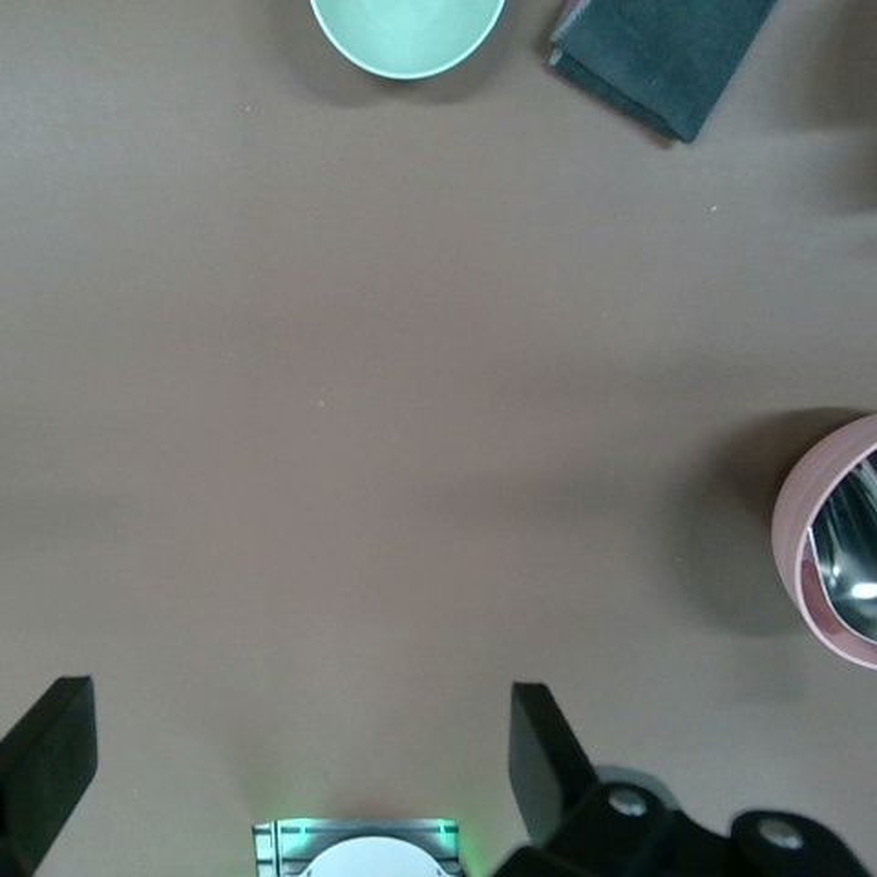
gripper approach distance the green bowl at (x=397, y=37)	0.328 m
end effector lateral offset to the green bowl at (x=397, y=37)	0.041 m to the right
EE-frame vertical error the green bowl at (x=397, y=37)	0.286 m up
